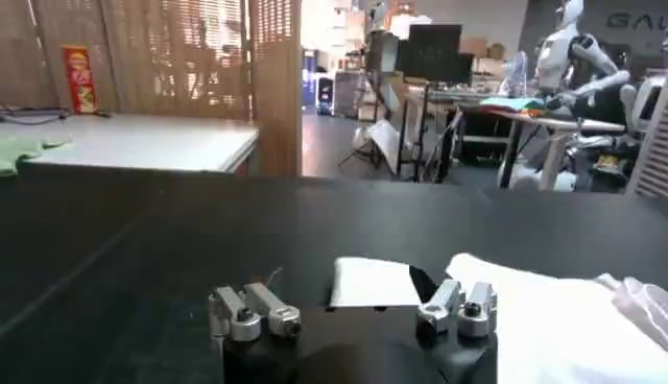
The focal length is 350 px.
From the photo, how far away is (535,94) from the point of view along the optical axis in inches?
112.47

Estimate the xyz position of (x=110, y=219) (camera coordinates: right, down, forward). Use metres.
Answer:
(-0.287, 0.036, 0.444)

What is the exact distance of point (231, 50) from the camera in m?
1.159

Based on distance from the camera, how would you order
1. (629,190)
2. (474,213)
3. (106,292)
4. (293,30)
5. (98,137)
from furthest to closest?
(629,190), (293,30), (98,137), (474,213), (106,292)

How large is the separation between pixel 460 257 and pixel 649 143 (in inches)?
61.71

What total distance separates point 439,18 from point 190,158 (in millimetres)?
7387

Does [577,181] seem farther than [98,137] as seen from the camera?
Yes

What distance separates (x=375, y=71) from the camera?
3.041m

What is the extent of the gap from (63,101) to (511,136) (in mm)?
2520

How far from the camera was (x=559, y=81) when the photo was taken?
2.671 metres

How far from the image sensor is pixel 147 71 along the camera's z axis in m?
1.213

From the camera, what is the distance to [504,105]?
1835 mm

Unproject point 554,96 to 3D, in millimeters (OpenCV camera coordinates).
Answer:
(1636, -701, 2507)

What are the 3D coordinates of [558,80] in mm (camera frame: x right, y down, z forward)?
(1769, -865, 2660)

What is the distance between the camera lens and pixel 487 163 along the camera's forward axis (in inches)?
153.67

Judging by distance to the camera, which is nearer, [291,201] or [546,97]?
[291,201]

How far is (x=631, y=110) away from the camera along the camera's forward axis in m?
1.785

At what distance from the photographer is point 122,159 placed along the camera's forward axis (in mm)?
691

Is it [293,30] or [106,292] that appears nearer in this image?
[106,292]

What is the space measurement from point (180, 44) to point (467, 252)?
1172mm

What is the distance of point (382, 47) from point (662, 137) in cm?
207.7

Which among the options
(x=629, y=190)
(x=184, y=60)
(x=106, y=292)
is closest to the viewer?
(x=106, y=292)

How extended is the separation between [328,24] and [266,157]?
654.6cm
